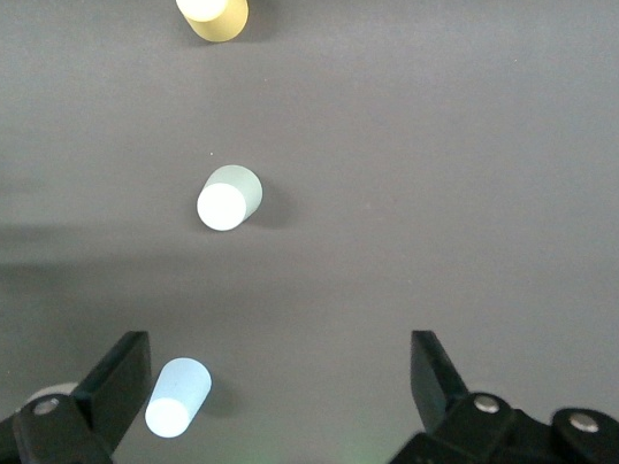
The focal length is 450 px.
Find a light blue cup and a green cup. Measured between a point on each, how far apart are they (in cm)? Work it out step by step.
Light blue cup: pixel (177, 397), depth: about 55.9 cm
Green cup: pixel (229, 199), depth: about 48.8 cm
Gap in the image plane: about 26.5 cm
Depth gap = 55.9 - 48.8 = 7.1 cm
Distance = sqrt(gap in the image plane^2 + depth gap^2) = sqrt(26.5^2 + 7.1^2) = 27.4 cm
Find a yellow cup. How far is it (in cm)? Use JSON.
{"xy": [212, 5], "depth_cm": 46.6}
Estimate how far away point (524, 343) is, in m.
0.618
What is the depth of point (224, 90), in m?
0.566
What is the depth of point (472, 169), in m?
0.575
